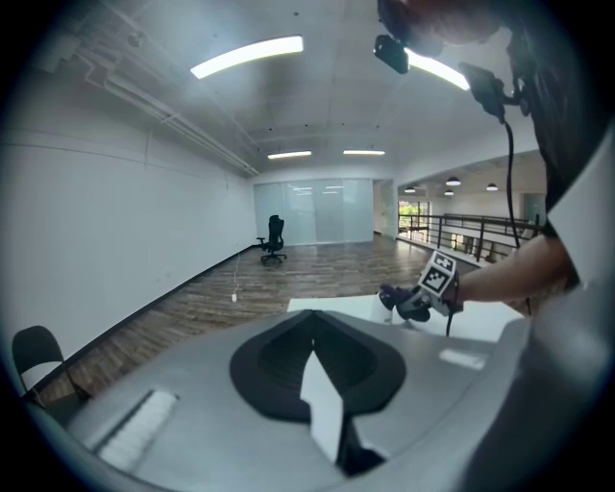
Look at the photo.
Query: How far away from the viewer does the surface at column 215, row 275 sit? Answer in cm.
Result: 255.1 centimetres
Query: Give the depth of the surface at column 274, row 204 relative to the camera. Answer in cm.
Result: 457.1 centimetres
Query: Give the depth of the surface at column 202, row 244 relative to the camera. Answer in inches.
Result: 100.3 inches
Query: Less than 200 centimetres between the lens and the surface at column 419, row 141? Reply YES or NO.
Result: NO
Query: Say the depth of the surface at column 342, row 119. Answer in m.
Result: 2.946 metres
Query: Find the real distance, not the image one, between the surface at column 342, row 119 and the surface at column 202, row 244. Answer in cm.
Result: 432.5 centimetres
